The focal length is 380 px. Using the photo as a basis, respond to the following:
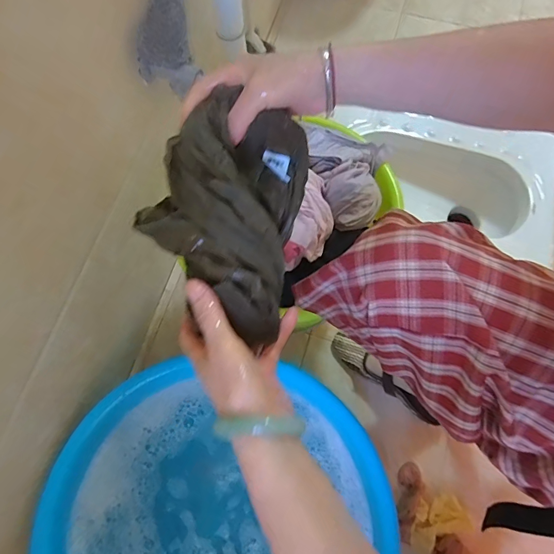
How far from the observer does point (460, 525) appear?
65.2cm

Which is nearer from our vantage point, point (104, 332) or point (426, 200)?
point (104, 332)

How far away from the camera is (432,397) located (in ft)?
1.275

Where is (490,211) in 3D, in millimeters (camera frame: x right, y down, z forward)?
(562, -172, 1009)

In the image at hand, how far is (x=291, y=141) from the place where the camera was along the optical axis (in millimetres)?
365

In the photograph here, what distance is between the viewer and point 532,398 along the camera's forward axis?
34.4 cm

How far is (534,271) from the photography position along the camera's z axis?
1.116 feet

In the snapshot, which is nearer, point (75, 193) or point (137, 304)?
point (75, 193)

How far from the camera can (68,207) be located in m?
0.476

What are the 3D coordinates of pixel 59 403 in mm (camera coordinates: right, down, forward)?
(-323, 188, 570)

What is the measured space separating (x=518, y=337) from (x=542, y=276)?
0.066m

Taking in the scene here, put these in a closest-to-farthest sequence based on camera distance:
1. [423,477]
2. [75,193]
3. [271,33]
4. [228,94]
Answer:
[228,94]
[75,193]
[423,477]
[271,33]

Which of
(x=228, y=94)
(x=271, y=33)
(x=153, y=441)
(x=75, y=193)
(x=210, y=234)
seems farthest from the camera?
(x=271, y=33)

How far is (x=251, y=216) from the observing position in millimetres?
319

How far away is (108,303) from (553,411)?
600mm

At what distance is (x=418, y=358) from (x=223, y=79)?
12.44 inches

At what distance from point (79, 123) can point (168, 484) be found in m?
0.528

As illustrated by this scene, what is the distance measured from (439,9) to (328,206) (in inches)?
34.50

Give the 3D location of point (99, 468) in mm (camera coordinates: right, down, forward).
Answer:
(-276, 298, 597)

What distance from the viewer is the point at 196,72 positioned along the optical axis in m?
0.518

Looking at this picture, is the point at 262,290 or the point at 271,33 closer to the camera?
the point at 262,290

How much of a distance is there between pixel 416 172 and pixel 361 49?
72.7 cm

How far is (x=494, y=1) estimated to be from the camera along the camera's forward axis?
3.278 feet
